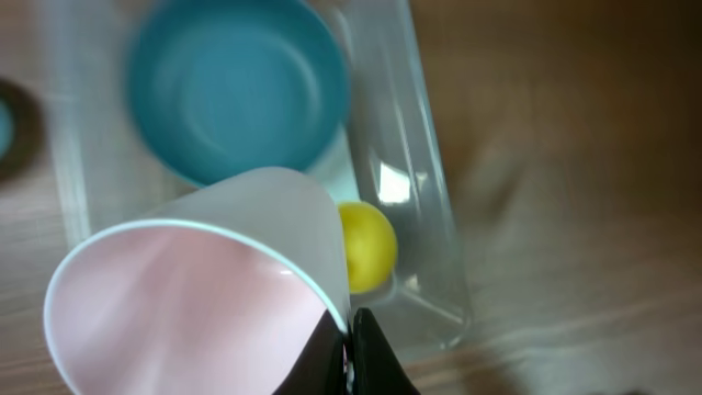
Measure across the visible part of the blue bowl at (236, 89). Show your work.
Real size ~ 20.7 cm
Edges: (126, 93), (348, 93)
Size in the image = 348 - 126 = 222 px
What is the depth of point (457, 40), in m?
0.474
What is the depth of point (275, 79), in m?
0.385
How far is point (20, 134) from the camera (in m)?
0.353
